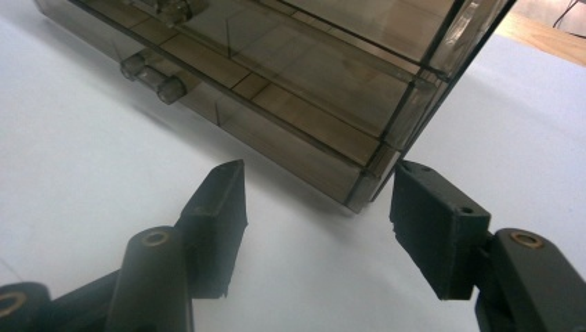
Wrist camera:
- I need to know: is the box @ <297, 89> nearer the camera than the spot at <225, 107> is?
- yep
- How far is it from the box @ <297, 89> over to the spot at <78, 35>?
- 15.5 cm
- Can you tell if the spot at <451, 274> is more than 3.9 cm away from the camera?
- yep
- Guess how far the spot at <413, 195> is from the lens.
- The depth is 8.4 cm.
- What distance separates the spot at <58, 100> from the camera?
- Roughly 15.7 cm from the viewpoint.
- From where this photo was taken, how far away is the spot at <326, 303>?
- Roughly 11.5 cm from the viewpoint.
